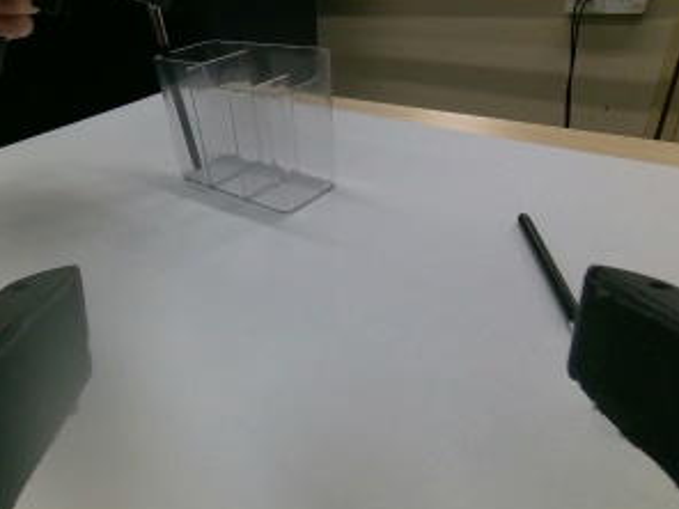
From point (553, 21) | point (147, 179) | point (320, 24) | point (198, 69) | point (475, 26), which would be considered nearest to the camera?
point (198, 69)

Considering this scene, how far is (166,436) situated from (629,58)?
1.452m

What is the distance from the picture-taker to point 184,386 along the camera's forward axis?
0.725 feet

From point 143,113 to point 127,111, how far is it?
0.118 ft

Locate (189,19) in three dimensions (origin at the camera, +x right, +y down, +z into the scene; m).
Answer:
(-0.322, -0.504, 1.029)

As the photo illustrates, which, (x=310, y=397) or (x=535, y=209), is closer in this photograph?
(x=310, y=397)

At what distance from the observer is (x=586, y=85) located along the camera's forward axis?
1.371 meters

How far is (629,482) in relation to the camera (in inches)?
7.03

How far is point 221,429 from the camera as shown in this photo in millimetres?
200

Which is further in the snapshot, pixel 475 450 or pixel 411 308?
pixel 411 308

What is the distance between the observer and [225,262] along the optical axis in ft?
0.998

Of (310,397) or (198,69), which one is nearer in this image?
(310,397)

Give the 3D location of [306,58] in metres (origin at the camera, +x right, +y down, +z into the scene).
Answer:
(-0.024, -0.136, 0.343)

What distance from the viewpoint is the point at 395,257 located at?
0.978ft

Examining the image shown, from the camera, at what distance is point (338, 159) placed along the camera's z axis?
0.426 m

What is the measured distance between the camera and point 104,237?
337 millimetres

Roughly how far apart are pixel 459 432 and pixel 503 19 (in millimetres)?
1444

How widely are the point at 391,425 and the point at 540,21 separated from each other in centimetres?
142.1

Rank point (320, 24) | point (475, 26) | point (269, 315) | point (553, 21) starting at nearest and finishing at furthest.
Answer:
point (269, 315) < point (553, 21) < point (475, 26) < point (320, 24)

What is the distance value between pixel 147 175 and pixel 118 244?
0.384ft

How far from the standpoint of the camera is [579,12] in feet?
4.217

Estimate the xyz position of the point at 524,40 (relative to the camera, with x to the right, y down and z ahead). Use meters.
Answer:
(0.492, -0.578, 1.392)

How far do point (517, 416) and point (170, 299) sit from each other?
7.23 inches
